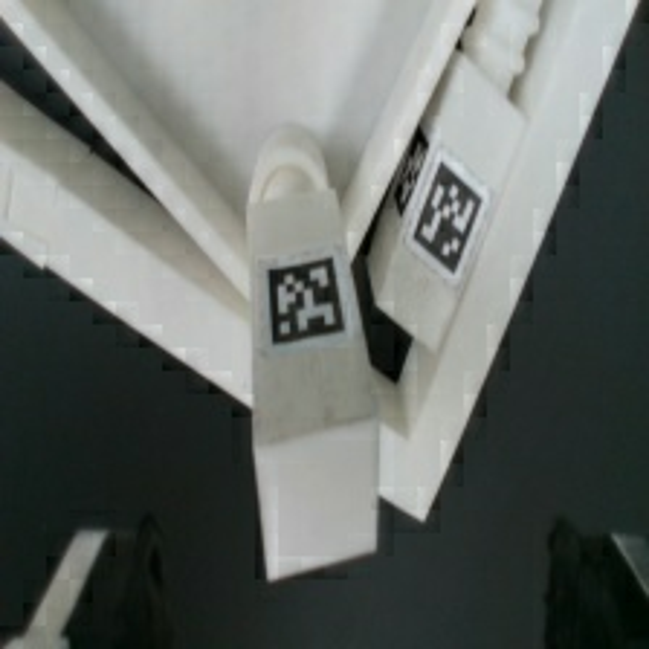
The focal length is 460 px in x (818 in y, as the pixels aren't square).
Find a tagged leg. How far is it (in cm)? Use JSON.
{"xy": [314, 363], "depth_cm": 11.8}
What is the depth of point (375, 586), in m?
0.258
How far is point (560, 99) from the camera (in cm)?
17.0
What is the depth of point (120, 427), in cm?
22.5
